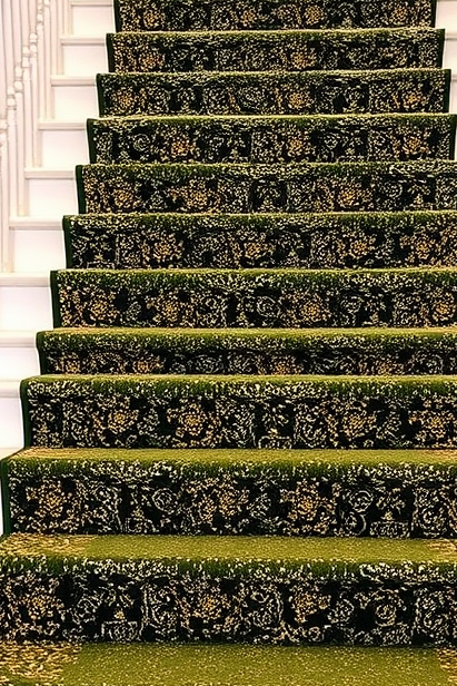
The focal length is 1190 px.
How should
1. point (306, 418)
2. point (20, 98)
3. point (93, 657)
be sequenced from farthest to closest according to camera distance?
point (20, 98) > point (306, 418) > point (93, 657)

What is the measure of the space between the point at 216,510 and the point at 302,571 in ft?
0.88

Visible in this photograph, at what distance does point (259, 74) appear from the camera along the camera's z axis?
10.9 ft

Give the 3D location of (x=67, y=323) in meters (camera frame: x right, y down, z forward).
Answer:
(-0.38, -0.04, 2.83)

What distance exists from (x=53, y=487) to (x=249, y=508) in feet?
1.27

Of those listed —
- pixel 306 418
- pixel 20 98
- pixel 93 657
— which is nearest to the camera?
pixel 93 657

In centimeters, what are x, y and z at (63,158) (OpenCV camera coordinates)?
(-44, -50, 325)

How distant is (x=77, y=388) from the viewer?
8.22ft

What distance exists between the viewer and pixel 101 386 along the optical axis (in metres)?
2.49

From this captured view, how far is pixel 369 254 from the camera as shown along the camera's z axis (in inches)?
115

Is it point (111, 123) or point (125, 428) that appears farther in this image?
point (111, 123)

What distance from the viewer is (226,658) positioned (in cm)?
204

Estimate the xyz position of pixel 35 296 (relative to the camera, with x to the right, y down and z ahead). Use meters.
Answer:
(-0.46, -0.11, 2.84)

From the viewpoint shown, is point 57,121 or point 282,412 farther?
point 57,121

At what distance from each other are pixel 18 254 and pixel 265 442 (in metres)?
0.91

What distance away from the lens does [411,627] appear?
2115mm

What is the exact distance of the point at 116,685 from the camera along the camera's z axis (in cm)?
192

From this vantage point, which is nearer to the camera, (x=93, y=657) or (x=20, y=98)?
(x=93, y=657)

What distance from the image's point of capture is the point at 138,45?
3502mm

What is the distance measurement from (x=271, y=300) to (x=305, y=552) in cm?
79

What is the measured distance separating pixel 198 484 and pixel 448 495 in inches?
19.0

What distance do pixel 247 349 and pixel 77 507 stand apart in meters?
0.52

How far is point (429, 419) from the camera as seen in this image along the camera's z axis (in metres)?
2.45
